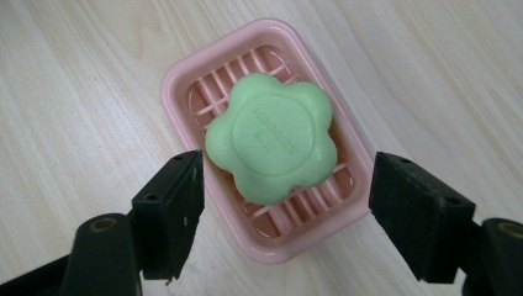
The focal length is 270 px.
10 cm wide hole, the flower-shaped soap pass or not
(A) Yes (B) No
(A)
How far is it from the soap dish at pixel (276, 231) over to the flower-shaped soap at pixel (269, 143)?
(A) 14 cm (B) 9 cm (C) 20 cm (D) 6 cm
(D)
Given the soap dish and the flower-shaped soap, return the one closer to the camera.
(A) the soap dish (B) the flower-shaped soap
(B)
